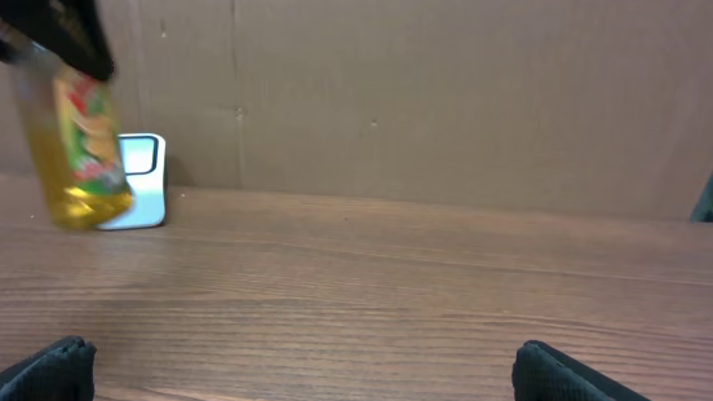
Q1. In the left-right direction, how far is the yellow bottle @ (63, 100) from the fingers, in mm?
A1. Probably 155 mm left.

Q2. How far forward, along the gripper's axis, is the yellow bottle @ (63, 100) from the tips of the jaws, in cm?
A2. Close to 18.7 cm.

